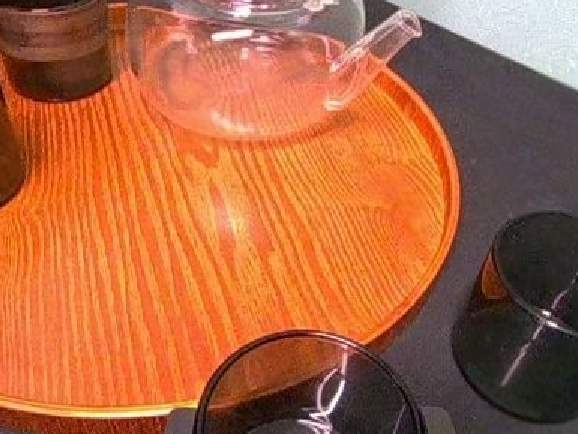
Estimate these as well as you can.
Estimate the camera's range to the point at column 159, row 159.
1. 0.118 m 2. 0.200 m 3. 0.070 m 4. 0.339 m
4. 0.339 m
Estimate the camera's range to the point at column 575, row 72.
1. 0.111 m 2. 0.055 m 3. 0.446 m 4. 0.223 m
3. 0.446 m
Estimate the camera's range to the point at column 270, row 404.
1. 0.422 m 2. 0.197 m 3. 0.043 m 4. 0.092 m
2. 0.197 m
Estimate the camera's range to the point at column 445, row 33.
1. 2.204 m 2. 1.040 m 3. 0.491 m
3. 0.491 m
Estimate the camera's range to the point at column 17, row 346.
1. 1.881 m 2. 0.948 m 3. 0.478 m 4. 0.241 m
4. 0.241 m
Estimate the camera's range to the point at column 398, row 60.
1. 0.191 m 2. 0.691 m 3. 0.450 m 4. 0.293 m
3. 0.450 m
